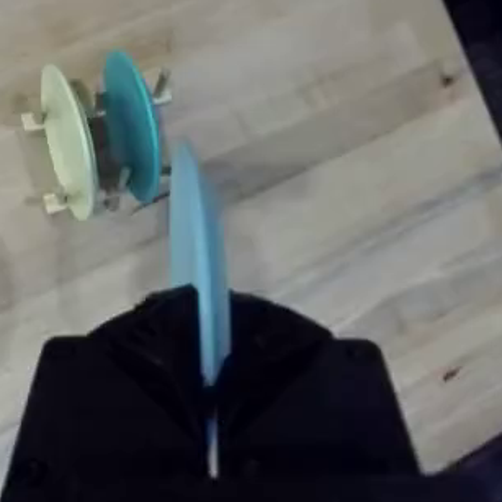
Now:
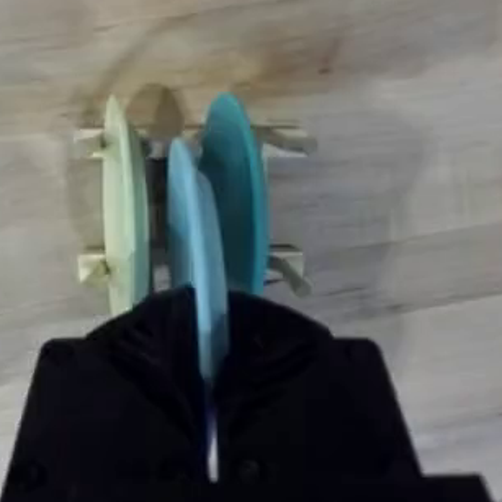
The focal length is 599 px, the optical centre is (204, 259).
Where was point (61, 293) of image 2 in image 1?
[37, 229]
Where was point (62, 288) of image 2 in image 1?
[37, 225]
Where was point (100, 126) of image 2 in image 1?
[36, 109]
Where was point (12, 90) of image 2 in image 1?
out of view
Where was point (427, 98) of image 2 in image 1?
[235, 54]
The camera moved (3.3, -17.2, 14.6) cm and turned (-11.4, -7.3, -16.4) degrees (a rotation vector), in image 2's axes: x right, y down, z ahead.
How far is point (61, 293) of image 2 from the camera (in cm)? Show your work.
In image 1: (37, 229)
Lens distortion: small
Corrected for the turn = (37, 229) rotated by (11.4, 7.3, 16.4) degrees = (144, 74)
Disparity in y = 74 - 293 = -219 px
Pixels from centre = 74 - 259 = -185 px
Depth = (focal length * move down - pixels from centre * move ahead) / disparity = (599 * (-17.2) - (-185) * 14.6) / (-219) = (-10302.8 - (-2701)) / (-219) = -7601.8 / (-219) = 34.7 cm
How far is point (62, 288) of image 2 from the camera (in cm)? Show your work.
In image 1: (37, 225)
Lens distortion: small
Corrected for the turn = (37, 225) rotated by (11.4, 7.3, 16.4) degrees = (145, 70)
Disparity in y = 70 - 288 = -218 px
Pixels from centre = 70 - 259 = -189 px
Depth = (focal length * move down - pixels from centre * move ahead) / disparity = (599 * (-17.2) - (-189) * 14.6) / (-218) = (-10302.8 - (-2759.4)) / (-218) = -7543.4 / (-218) = 34.6 cm
